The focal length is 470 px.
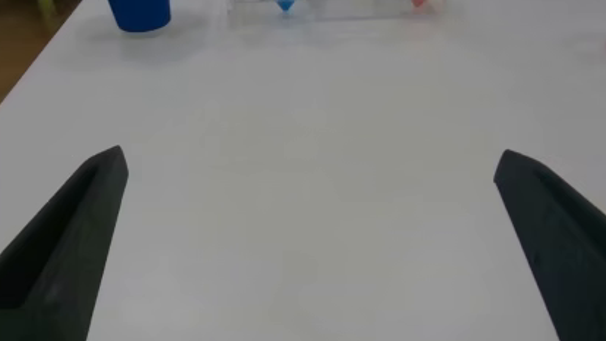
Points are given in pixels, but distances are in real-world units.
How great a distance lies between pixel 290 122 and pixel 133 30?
236mm

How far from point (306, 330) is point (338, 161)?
0.138 m

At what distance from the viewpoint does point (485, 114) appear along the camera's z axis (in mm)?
392

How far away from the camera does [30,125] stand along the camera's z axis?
381mm

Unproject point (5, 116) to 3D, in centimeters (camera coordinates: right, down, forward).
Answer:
(-25.8, -4.7, 39.2)

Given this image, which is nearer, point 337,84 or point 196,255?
point 196,255

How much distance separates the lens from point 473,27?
1.691 feet

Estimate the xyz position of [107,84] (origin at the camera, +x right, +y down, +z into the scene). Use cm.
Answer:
(-18.2, -8.0, 43.0)

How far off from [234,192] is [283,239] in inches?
2.12

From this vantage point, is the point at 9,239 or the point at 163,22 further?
the point at 163,22

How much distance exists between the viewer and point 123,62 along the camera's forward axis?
46.2 cm

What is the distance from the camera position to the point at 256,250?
0.283m

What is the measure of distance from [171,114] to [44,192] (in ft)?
0.389

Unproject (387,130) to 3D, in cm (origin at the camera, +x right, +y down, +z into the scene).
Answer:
(6.5, -3.1, 37.6)

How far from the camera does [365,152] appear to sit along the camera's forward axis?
35.5cm

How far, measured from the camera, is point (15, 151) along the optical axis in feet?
1.166

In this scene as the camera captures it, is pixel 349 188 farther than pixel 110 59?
No

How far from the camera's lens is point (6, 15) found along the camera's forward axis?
235.7 centimetres

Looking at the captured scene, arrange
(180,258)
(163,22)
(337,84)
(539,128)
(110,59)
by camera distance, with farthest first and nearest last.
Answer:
(163,22)
(110,59)
(337,84)
(539,128)
(180,258)

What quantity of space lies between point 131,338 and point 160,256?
5.4cm

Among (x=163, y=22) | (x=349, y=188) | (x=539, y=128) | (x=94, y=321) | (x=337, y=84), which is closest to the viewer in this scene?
(x=94, y=321)

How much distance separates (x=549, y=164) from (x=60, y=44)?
18.69 inches

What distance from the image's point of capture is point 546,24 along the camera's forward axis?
51.9cm
